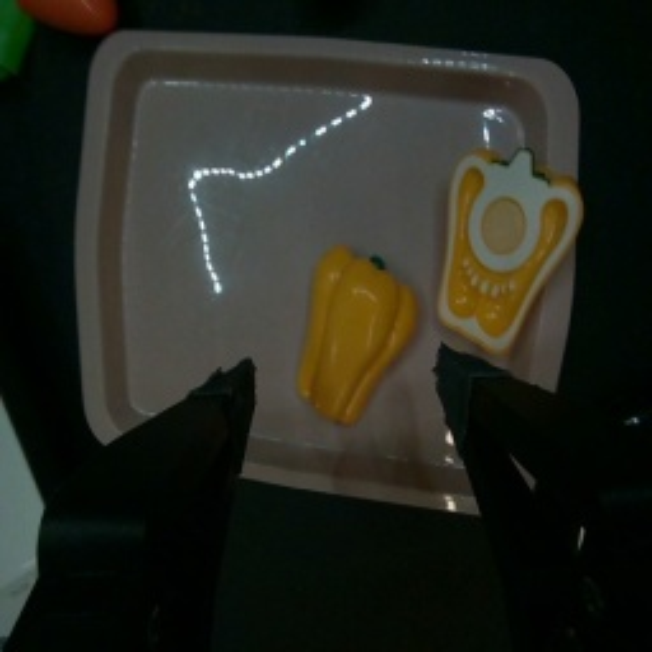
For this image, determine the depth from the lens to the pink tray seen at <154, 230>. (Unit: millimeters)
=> 213 millimeters.
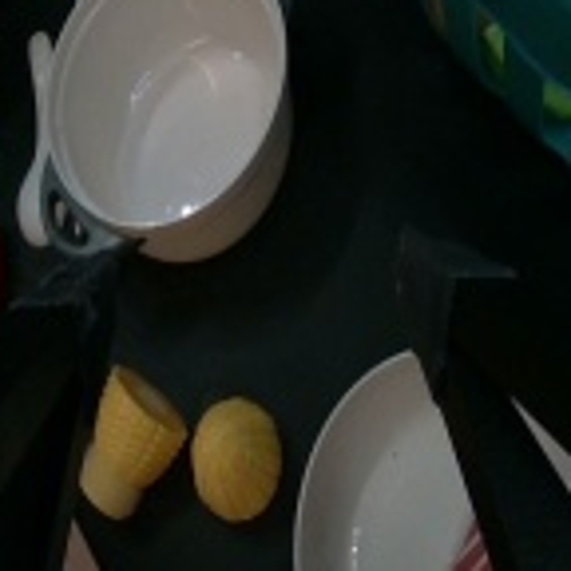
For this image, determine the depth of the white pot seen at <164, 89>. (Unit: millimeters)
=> 338 millimeters.
